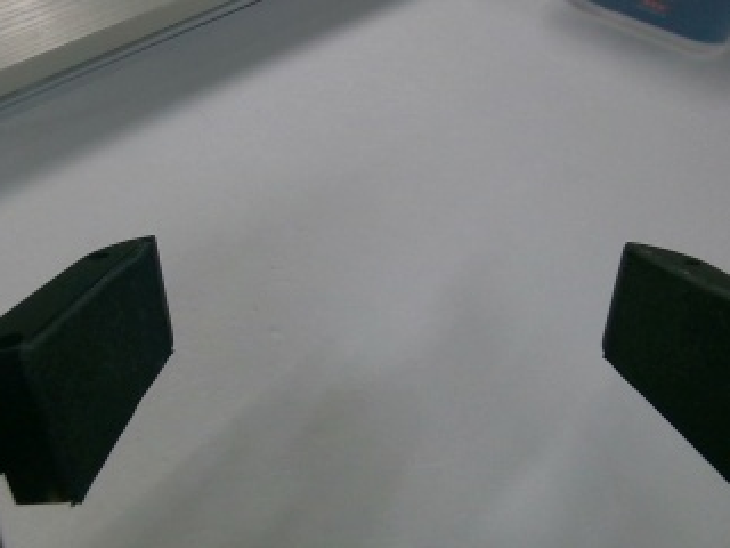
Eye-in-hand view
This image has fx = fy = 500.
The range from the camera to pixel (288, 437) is 127 mm.
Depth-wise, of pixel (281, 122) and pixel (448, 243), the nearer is pixel (448, 243).
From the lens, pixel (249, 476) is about 121 mm away.
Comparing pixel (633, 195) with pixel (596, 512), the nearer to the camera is pixel (596, 512).
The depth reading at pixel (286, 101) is 199 mm.
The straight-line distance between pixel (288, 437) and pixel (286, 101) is 134 mm.
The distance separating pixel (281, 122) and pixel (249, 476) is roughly 131 mm.
